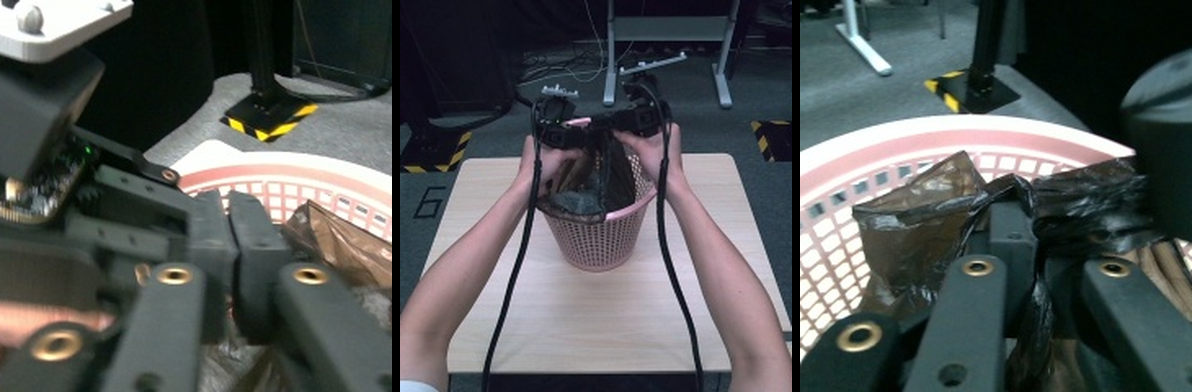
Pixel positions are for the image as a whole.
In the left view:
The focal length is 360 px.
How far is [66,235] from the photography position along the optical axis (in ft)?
0.280

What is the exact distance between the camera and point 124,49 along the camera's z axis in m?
1.390

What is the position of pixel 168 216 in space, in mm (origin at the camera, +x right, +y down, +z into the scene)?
(-10, 8, 132)

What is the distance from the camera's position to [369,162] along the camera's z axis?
140.4 cm

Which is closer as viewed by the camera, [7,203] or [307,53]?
[7,203]

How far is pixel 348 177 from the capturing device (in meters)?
0.221

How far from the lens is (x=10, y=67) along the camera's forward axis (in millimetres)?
67

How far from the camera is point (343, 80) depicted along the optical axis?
1.713m

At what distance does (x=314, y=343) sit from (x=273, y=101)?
1.806 m

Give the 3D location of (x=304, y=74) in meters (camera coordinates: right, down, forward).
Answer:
(0.565, -0.634, 1.847)

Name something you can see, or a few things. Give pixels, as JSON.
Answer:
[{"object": "bag", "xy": [369, 262]}]

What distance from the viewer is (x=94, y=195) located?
10.4cm

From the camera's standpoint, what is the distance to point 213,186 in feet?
0.855

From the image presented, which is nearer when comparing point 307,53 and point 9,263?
point 9,263

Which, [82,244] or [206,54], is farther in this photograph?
[206,54]

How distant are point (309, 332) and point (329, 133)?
163.1 centimetres

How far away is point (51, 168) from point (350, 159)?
1509 millimetres

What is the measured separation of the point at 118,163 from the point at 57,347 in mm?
80
